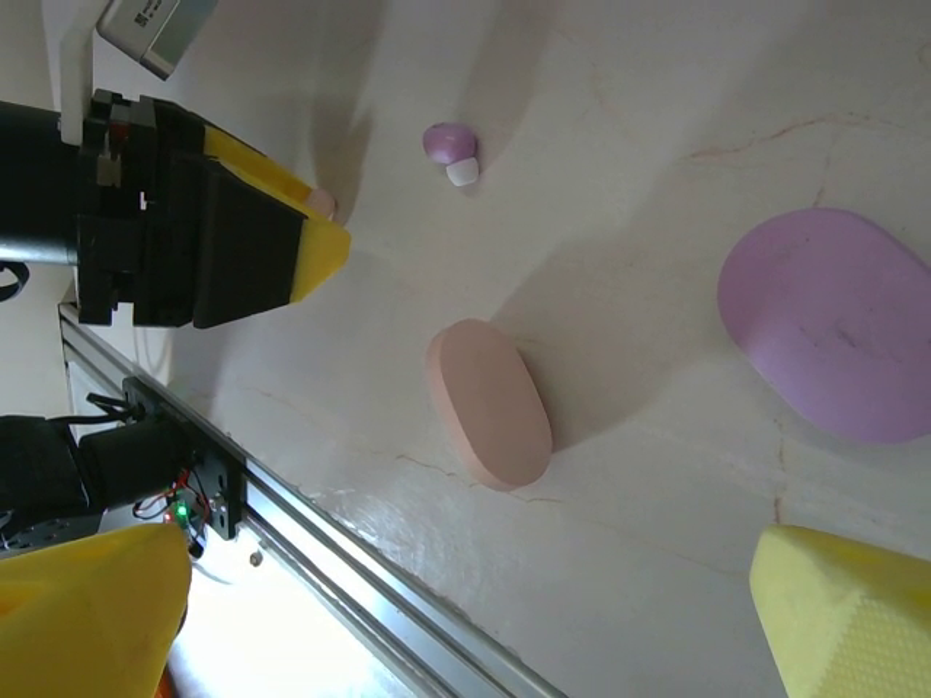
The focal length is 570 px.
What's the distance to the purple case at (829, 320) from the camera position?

129 millimeters

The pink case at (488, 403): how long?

58 millimeters

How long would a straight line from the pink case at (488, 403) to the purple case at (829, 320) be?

98 millimeters

